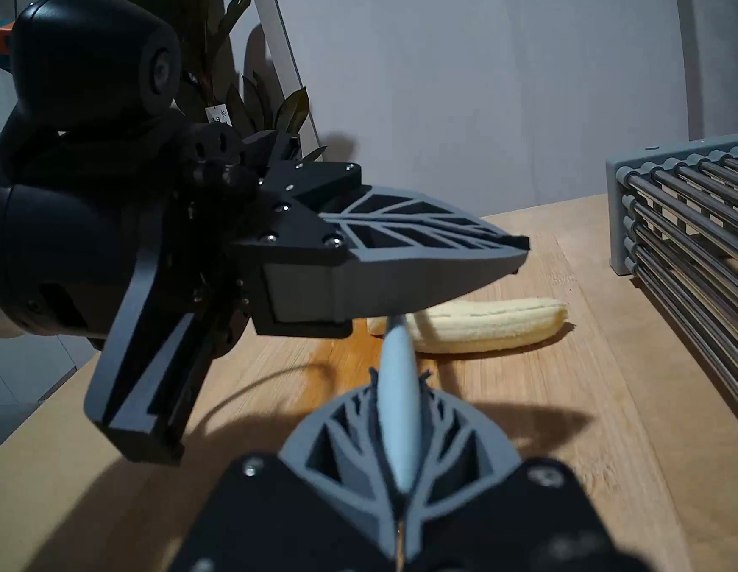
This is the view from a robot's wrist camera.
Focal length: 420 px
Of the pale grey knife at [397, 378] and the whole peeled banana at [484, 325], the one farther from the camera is the whole peeled banana.
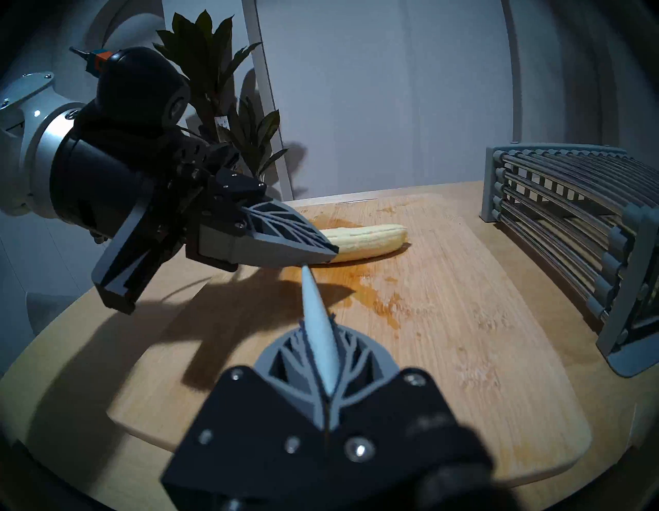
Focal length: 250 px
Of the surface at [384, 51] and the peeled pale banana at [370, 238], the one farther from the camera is the surface at [384, 51].
